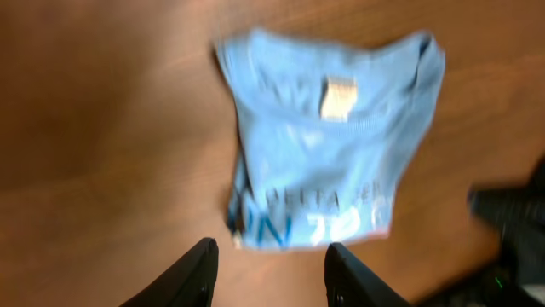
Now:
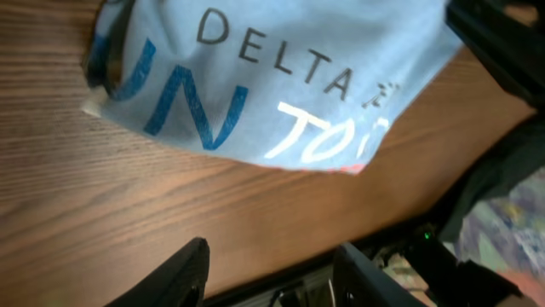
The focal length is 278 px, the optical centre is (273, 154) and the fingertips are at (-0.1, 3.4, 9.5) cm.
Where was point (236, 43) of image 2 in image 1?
[282, 198]
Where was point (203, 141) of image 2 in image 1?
[278, 242]
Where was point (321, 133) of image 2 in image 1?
[334, 222]
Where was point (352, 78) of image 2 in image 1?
[337, 194]
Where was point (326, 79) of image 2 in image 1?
[325, 199]
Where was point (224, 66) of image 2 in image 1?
[279, 209]
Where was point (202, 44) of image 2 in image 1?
[269, 203]
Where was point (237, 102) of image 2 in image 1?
[288, 222]
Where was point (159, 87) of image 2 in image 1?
[257, 226]
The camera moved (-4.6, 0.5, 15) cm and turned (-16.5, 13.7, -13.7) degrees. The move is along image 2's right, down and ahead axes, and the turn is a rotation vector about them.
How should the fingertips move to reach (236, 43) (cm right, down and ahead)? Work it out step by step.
Match in image 1: (282, 198)
Lens distortion: small
With the camera's turn undone = (282, 198) rotated by (16.5, -13.7, 13.7) degrees = (214, 111)
Disparity in y = 111 - 43 = 68 px
Pixels from centre = 111 - 154 = -43 px
Depth = (focal length * move down - pixels from centre * move ahead) / disparity = (278 * 0.5 - (-43) * 15) / 68 = (139 - (-645)) / 68 = 784 / 68 = 11.5 cm
Right of the camera = (x - centre x) * depth / focal length = (236 - 273) * 11.5 / 278 = -1.5 cm
Down from the camera = (y - centre y) * depth / focal length = (43 - 154) * 11.5 / 278 = -4.6 cm
From the fingertips = (right, down, depth) - fingertips = (-1.5, -4.6, 11.5) - (-0.1, 3.4, 9.5) = (-1.4, -8.0, 2.0) cm
Between the fingers? no
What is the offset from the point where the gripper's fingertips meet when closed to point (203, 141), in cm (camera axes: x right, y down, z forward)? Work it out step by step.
Match in image 1: (278, 242)
Lens distortion: small, but the parallax is too slight for a reliable depth
Depth by eye: about 11.3 cm
Right of the camera = (x - centre x) * depth / focal length = (203 - 273) * 11.3 / 278 = -2.8 cm
Down from the camera = (y - centre y) * depth / focal length = (141 - 154) * 11.3 / 278 = -0.5 cm
From the fingertips = (right, down, depth) - fingertips = (-2.8, -0.5, 11.3) - (-0.1, 3.4, 9.5) = (-2.7, -3.9, 1.8) cm
Between the fingers? no
